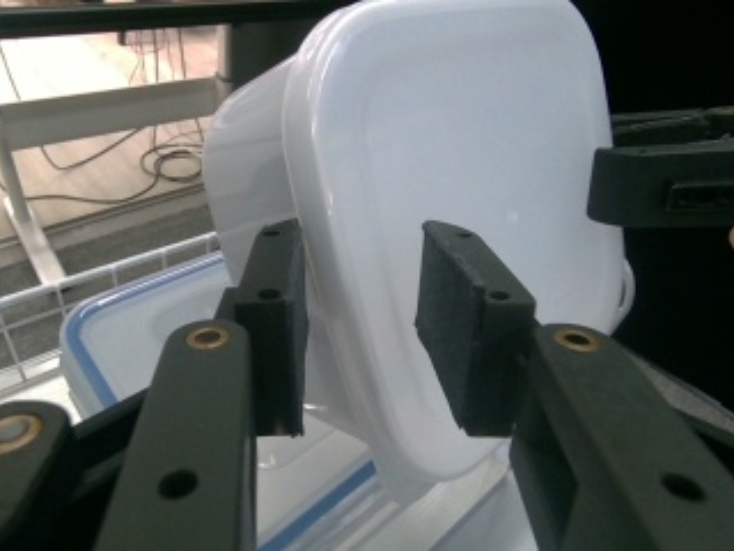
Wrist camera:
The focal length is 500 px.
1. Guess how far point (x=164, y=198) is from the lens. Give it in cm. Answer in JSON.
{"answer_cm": 180.8}
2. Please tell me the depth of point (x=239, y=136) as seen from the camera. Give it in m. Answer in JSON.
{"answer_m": 0.156}
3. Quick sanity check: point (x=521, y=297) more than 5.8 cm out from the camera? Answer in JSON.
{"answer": true}
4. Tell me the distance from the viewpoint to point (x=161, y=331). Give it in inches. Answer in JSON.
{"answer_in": 7.2}
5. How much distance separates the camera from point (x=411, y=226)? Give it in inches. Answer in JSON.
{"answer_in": 5.7}
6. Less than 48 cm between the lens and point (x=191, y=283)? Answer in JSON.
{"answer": true}
